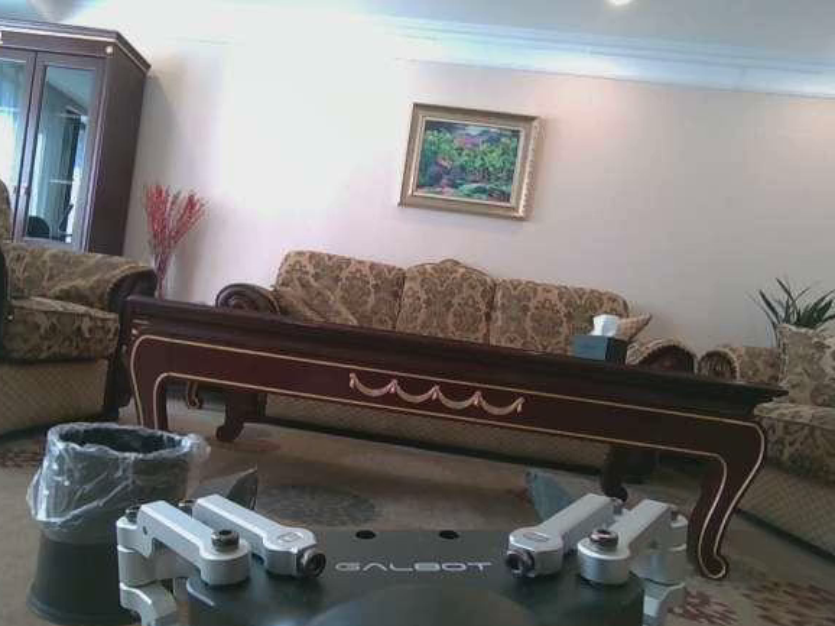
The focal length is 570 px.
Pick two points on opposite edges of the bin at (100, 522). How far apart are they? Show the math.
True span ≈ 33.1 cm
Opposite edges: (67, 623), (132, 427)
Span in pixels = √((132 − 67)² + (623 − 427)²) = 206 px
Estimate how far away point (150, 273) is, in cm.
234.1
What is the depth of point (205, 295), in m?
3.646
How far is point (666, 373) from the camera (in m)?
1.398
